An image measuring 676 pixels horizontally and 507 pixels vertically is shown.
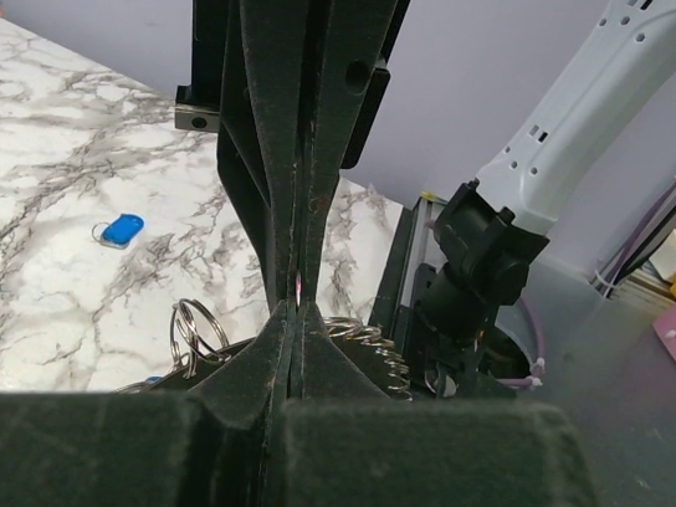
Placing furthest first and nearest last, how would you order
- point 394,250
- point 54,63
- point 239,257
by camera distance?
point 54,63 → point 394,250 → point 239,257

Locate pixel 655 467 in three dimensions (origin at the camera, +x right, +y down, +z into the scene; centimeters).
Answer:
(29.3, 19.8, 45.7)

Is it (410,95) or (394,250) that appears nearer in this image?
(394,250)

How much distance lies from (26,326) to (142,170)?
250 mm

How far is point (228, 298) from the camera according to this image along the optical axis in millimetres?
421

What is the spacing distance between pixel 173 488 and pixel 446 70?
27.64 inches

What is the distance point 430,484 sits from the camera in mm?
31

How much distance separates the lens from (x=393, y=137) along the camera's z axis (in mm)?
724

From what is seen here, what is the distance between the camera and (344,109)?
0.143 meters

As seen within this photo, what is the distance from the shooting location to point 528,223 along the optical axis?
0.392 meters

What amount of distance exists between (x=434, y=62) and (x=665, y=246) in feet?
1.781

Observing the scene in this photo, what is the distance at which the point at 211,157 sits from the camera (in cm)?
61.4

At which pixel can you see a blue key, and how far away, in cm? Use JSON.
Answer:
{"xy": [119, 230], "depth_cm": 43.1}

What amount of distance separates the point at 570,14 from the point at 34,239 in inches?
25.23

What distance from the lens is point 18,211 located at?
0.406 meters

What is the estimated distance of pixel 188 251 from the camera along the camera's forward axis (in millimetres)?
451

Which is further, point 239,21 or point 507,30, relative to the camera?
point 507,30

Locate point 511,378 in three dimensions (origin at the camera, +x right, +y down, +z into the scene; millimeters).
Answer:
(171, 124, 487)
